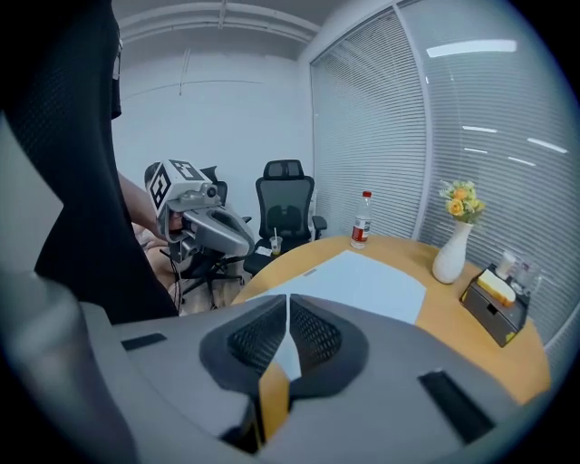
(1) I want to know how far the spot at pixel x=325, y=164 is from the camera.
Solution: approximately 1276 mm
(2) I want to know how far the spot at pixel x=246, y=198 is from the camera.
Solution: approximately 1456 mm
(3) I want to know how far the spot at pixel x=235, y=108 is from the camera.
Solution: approximately 1096 mm
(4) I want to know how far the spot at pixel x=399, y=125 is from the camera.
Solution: approximately 575 mm
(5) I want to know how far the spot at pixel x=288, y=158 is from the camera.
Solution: approximately 1398 mm
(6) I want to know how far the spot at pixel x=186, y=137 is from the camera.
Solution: approximately 1038 mm
